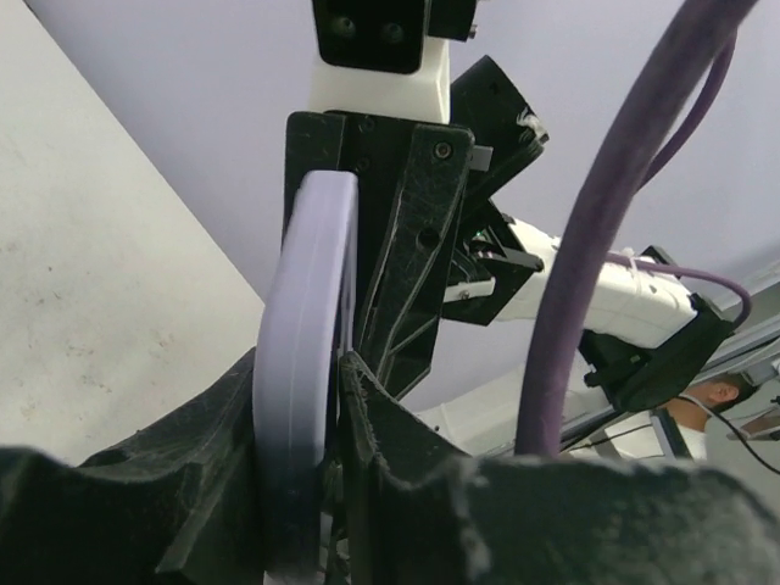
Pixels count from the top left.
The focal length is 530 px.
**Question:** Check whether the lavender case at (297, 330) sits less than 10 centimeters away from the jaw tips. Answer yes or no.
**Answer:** Yes

